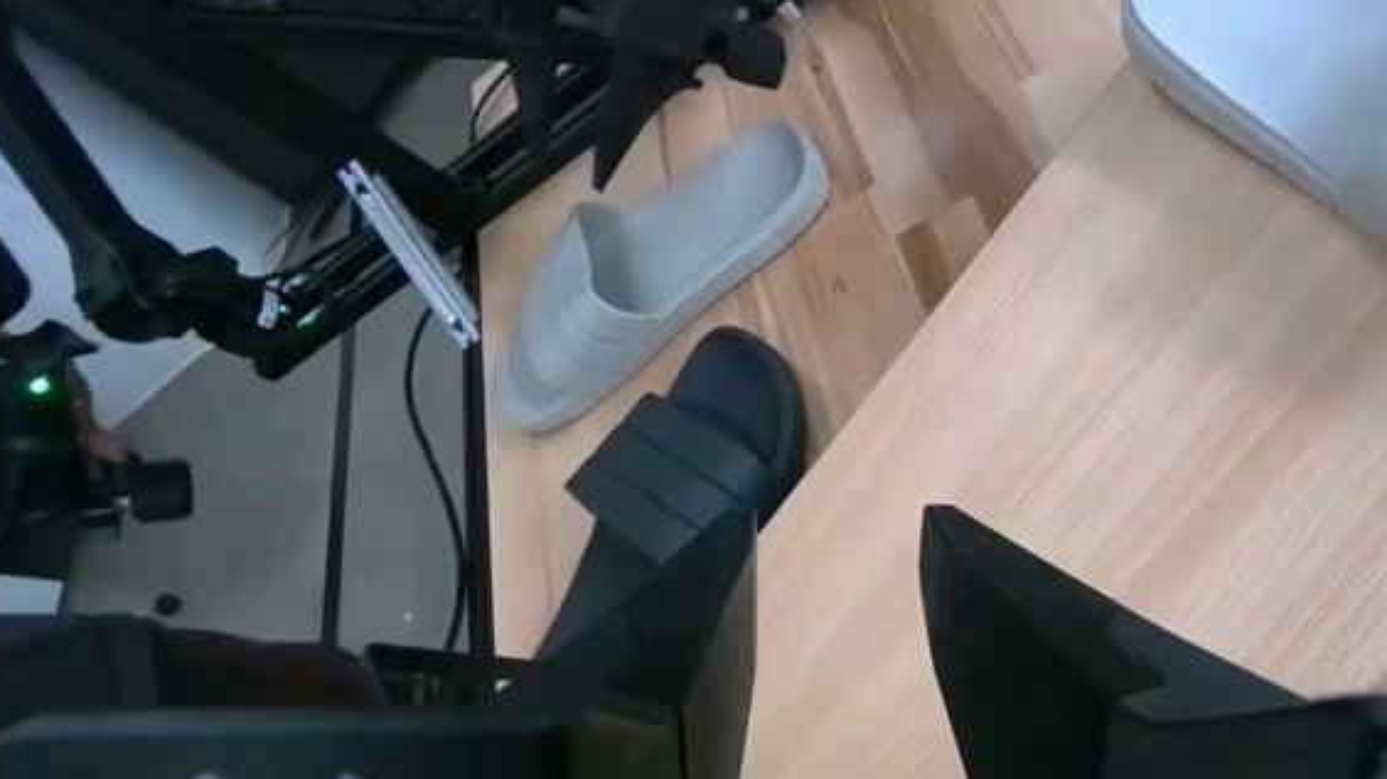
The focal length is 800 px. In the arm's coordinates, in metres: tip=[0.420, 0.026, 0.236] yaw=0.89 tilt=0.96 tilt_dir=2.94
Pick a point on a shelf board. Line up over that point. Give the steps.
Shelf board: pixel (1152, 401)
Where the gripper would land: (1133, 687)
Offset right in the picture ≈ 0.024 m
Offset up in the picture ≈ 0.094 m
Picture right, in the arm's axes = (cos(yaw), sin(yaw)) = (cos(0.89), sin(0.89)) = (0.629, 0.777)
Picture up, in the arm's axes = (-sin(yaw), cos(yaw)) = (-0.777, 0.629)
Move = offset right * picture right + offset up * picture up = 0.024 * (0.629, 0.777) + 0.094 * (-0.777, 0.629) = (-0.058, 0.078) m
New position = tip + move = (0.420, 0.026) + (-0.058, 0.078) = (0.362, 0.104) m
Distance to move = sqrt((-0.058)^2 + 0.078^2) = 0.097 m
Lined up to begin with (within 0.02 m)? 0.097 >= 0.02, so no
